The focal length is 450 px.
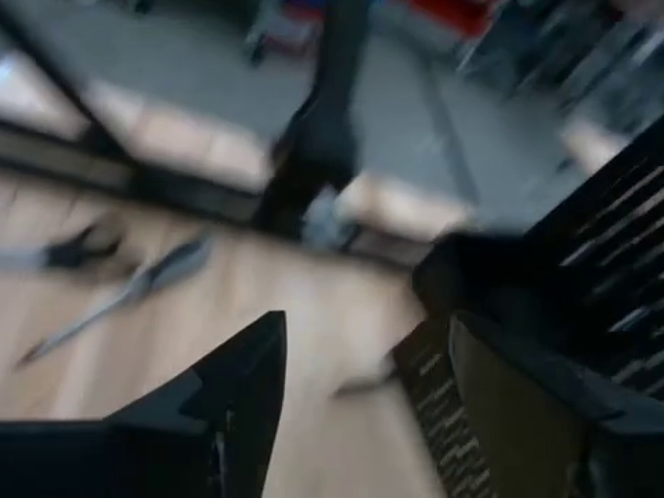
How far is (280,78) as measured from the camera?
2229 mm

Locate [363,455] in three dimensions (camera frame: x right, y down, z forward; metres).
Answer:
(0.029, 0.197, 0.422)

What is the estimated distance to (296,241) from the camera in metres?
0.54

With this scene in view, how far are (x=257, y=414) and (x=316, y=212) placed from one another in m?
0.47

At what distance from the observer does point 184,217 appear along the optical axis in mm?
496

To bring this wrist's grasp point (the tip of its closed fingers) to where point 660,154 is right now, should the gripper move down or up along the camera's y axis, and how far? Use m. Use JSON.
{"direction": "up", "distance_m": 0.082}

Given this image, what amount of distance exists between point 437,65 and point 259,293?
324.1 cm

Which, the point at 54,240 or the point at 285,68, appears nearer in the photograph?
the point at 54,240

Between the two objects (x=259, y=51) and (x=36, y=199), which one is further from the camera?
(x=259, y=51)

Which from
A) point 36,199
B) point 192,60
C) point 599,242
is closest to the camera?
point 599,242

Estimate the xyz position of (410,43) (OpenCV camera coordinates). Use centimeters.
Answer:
(57.5, -151.9, 329.6)

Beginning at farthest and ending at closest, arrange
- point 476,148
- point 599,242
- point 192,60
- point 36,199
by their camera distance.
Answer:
point 476,148 → point 192,60 → point 36,199 → point 599,242

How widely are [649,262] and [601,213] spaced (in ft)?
0.15

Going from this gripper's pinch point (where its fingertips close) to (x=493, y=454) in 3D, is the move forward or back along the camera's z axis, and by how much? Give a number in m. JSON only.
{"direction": "back", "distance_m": 0.025}

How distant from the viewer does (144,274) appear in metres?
0.43

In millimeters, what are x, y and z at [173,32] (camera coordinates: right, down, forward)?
(-745, -1016, 2072)

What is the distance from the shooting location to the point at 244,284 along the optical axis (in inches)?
18.93

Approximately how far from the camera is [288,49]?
2422 mm

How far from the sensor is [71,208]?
0.44 metres

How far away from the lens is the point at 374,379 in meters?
0.48

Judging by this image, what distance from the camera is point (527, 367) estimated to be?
0.246 ft

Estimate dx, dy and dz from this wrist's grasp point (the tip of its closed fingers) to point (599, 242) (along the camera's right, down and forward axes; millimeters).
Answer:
(189, -24, 222)

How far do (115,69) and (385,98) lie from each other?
1440 mm

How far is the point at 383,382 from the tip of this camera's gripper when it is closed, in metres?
0.40

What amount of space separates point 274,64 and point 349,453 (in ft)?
7.25

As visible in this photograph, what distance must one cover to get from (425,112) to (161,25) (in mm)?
1518
